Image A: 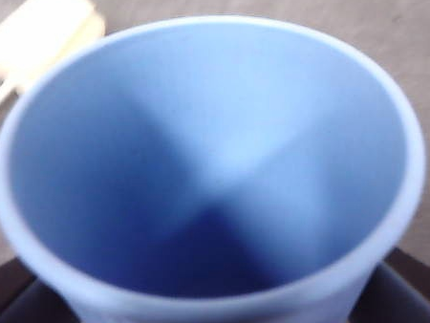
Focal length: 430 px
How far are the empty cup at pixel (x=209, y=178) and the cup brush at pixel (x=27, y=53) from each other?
In the real scene, the empty cup at pixel (x=209, y=178) and the cup brush at pixel (x=27, y=53) are separated by 0.193 m, point to point.
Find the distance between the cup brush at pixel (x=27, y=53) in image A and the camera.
The depth of the cup brush at pixel (x=27, y=53) in image A is 0.270 m.
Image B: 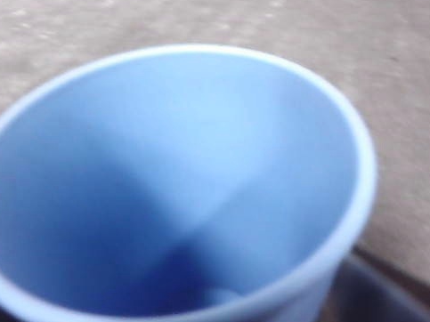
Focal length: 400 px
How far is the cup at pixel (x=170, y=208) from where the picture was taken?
The cup at pixel (x=170, y=208) lies at roughly 0.135 m from the camera.
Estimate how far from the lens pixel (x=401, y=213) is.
Pixel (x=401, y=213) is at a depth of 0.197 m.
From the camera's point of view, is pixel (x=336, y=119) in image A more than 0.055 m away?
yes
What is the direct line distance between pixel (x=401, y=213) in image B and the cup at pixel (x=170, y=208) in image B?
Straight-line distance, pixel (x=401, y=213) in image B to the cup at pixel (x=170, y=208) in image B: 0.121 m.
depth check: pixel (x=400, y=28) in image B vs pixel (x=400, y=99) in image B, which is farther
Given pixel (x=400, y=28) in image B and pixel (x=400, y=99) in image B, the farther one from the lens is pixel (x=400, y=28) in image B.
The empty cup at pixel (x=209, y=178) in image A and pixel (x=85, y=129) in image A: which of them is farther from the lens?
In terms of distance to the camera, between the empty cup at pixel (x=209, y=178) in image A and pixel (x=85, y=129) in image A the larger belongs to the empty cup at pixel (x=209, y=178) in image A.
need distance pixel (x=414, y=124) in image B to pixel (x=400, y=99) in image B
The estimated distance from pixel (x=400, y=99) in image B to pixel (x=414, y=124) in image B is 0.027 m.
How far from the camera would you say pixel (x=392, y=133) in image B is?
The estimated depth of pixel (x=392, y=133) in image B from the camera is 0.241 m.
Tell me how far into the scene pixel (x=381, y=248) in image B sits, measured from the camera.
The distance between the lens and pixel (x=381, y=248) in image B is 0.184 m.
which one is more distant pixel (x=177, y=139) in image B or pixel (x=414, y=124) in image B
In terms of distance to the camera, between pixel (x=177, y=139) in image B and pixel (x=414, y=124) in image B the larger belongs to pixel (x=414, y=124) in image B.
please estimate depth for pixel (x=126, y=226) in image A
Relative to the camera, pixel (x=126, y=226) in image A sits at a depth of 0.126 m.
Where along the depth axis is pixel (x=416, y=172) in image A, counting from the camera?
The photo places pixel (x=416, y=172) in image A at a depth of 0.070 m.
